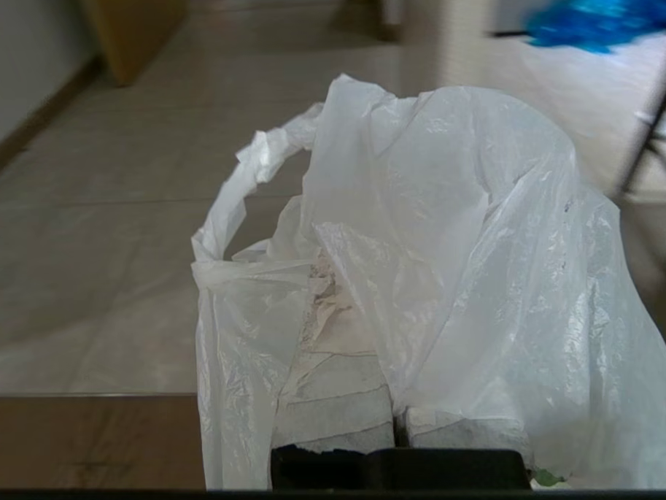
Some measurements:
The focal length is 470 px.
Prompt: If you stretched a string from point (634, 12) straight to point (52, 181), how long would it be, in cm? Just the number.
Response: 227.8

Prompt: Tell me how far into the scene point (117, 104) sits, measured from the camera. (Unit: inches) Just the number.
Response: 72.5

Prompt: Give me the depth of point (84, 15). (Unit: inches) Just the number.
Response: 79.3

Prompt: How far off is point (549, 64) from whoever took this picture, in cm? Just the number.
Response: 184.7

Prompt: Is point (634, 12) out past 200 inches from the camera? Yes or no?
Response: No.

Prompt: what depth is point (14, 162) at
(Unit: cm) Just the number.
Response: 155.3

